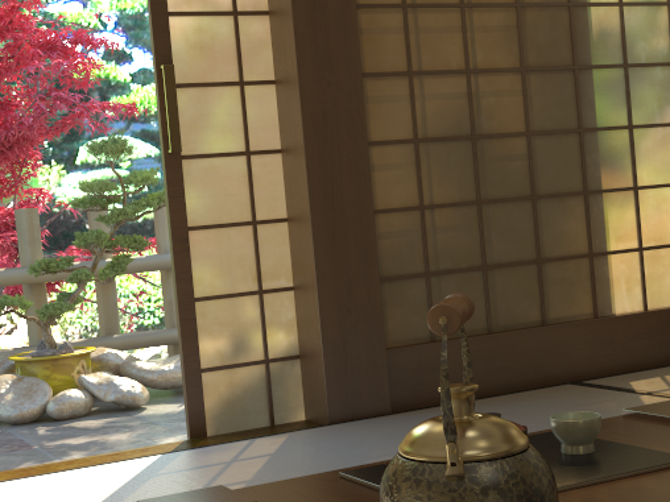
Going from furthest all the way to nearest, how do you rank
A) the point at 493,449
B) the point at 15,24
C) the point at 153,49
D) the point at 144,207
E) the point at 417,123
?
the point at 15,24, the point at 144,207, the point at 417,123, the point at 153,49, the point at 493,449

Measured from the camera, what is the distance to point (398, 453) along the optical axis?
3.76 ft

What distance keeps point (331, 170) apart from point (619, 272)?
4.60ft

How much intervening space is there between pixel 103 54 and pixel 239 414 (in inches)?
264

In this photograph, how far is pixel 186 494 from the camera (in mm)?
1641

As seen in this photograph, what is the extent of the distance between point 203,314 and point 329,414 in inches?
22.1

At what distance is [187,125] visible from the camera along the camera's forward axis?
4.07m

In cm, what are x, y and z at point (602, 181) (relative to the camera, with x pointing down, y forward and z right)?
(-28, 476, 107)

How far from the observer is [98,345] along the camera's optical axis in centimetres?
642

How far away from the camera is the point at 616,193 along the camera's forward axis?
4.80m

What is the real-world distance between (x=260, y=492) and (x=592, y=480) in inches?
18.1

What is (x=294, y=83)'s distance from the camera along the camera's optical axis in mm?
4065

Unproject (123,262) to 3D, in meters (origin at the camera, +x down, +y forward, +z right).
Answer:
(0.06, 5.94, -1.09)

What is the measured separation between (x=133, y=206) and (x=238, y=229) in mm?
1769

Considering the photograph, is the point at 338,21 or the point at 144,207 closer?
the point at 338,21

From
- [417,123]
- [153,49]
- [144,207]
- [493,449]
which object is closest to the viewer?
[493,449]

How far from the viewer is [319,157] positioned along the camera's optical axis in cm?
408

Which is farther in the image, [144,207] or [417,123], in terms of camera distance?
[144,207]

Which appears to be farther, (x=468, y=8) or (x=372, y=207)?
(x=468, y=8)

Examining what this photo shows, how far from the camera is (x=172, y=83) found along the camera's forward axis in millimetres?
3982

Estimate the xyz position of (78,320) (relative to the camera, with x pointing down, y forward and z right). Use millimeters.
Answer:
(611, 10119, -2244)

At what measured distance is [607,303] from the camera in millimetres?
4770

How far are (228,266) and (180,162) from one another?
41 cm
